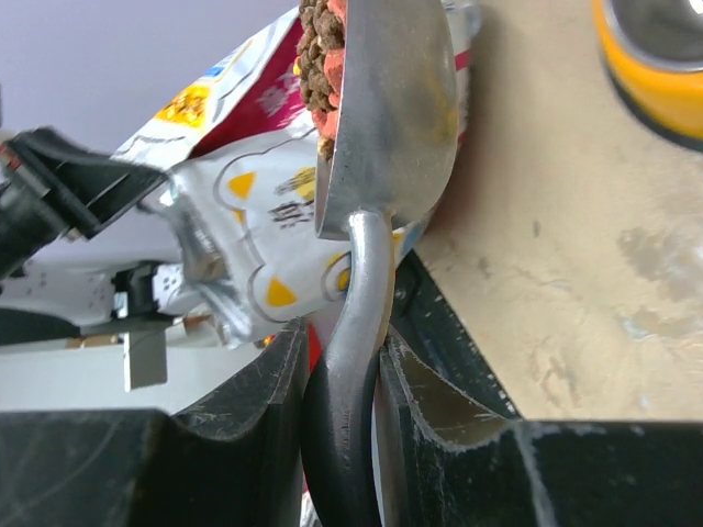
- the handle at pixel <360, 298> observed depth: 123 millimeters.
- pixel <280, 193> camera range: 364 millimeters.
- pixel <272, 54> camera distance: 370 millimeters.
- pixel <164, 150> depth: 391 millimeters.
